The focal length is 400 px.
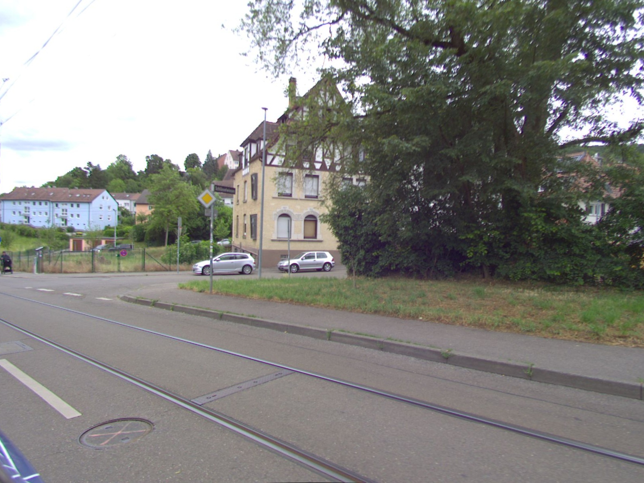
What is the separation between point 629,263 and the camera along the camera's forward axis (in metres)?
10.2

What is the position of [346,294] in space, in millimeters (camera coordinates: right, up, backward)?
(590, -1251, -9698)

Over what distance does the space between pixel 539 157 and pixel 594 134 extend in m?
3.41

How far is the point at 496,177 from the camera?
9.56 m

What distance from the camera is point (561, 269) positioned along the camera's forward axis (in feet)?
33.9

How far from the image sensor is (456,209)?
36.8 feet

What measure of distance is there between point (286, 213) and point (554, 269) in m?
22.7

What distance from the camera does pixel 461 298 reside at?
833 centimetres

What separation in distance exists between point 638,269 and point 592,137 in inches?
173

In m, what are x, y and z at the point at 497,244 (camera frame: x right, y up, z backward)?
(4.82, -0.07, -11.07)

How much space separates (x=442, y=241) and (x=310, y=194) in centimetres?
2120

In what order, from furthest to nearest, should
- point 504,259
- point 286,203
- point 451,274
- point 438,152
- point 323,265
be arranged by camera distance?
1. point 286,203
2. point 323,265
3. point 451,274
4. point 504,259
5. point 438,152

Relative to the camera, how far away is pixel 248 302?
1026 cm

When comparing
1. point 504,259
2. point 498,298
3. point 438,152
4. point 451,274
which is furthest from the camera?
point 451,274

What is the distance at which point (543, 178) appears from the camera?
1086cm

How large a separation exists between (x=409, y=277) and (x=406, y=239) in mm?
1334

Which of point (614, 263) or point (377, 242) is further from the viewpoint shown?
point (377, 242)

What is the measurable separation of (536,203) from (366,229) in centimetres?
492

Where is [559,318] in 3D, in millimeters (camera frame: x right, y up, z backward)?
(3896, -1240, -6648)

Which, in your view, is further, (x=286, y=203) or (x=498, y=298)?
(x=286, y=203)

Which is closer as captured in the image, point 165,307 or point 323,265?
point 165,307

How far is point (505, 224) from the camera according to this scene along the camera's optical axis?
10694 millimetres

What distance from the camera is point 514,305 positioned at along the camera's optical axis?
25.2 ft
